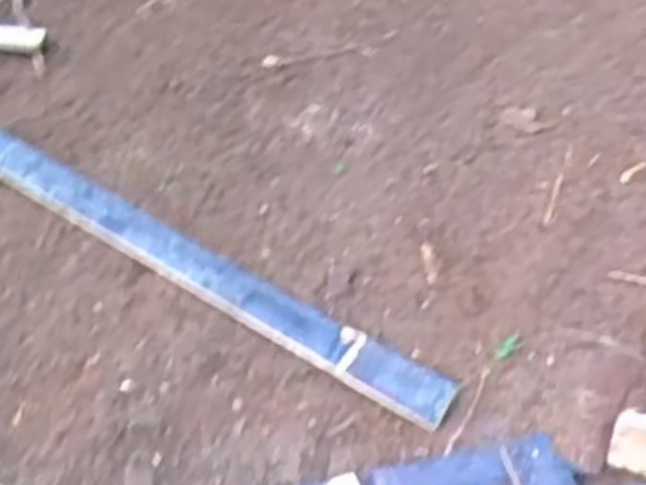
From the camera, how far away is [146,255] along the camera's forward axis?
0.791m

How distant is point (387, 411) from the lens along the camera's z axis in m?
0.699

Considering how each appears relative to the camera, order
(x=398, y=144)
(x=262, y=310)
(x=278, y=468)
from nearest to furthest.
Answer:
1. (x=278, y=468)
2. (x=262, y=310)
3. (x=398, y=144)

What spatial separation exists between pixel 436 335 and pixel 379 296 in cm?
5.4

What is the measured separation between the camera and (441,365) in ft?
2.400

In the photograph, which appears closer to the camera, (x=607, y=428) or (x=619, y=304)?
(x=607, y=428)

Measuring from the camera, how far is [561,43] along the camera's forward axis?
991mm

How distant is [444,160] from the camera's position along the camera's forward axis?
0.872 meters

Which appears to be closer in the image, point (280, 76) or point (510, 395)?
point (510, 395)

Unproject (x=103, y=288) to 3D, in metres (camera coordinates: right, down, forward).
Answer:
(-0.166, 0.035, 0.777)

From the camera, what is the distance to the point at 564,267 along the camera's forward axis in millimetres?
789

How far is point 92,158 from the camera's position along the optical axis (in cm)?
86.8

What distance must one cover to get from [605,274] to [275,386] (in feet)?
0.885

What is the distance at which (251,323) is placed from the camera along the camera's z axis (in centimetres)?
74.8

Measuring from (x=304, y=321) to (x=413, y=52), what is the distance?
0.352 meters

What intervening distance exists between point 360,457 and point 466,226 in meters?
0.230

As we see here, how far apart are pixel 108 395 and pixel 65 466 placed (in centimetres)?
5.7

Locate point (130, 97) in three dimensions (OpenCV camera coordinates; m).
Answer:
(-0.176, -0.133, 0.942)

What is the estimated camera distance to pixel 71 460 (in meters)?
0.670

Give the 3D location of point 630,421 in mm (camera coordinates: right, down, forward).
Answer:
(163, 94, 539)

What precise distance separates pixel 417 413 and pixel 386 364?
0.139 feet

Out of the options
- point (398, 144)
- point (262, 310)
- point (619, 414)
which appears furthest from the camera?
point (398, 144)

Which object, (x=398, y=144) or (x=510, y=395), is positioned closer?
(x=510, y=395)
